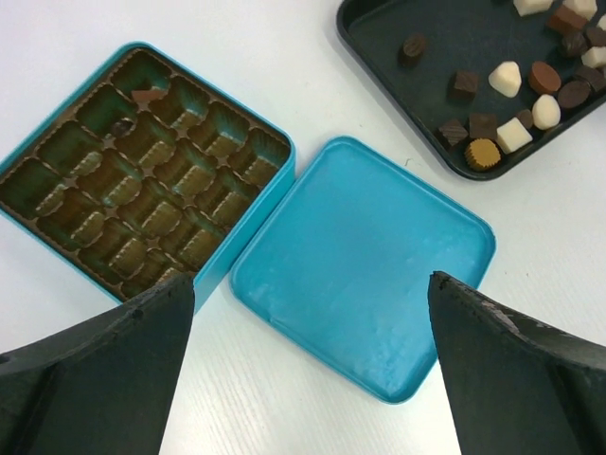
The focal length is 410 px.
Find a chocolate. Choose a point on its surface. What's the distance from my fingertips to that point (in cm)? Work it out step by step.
Where the fingertips would meet: pixel (309, 280), depth ≈ 14.9 cm
Chocolate: pixel (575, 92), depth ≈ 41.0 cm
Ahead = object depth − fingertip depth = 41.0 − 14.9 = 26.1 cm
Right of the fingertips ≈ 26.5 cm
Down from the fingertips ≈ -15.7 cm
Total distance = √(ahead² + right² + down²) = √(26.1² + 26.5² + (-15.7)²) = 40.4 cm
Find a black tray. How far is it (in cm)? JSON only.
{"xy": [477, 33], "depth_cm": 44.4}
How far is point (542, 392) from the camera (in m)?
0.07
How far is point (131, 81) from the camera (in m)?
0.36
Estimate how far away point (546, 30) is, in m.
0.45
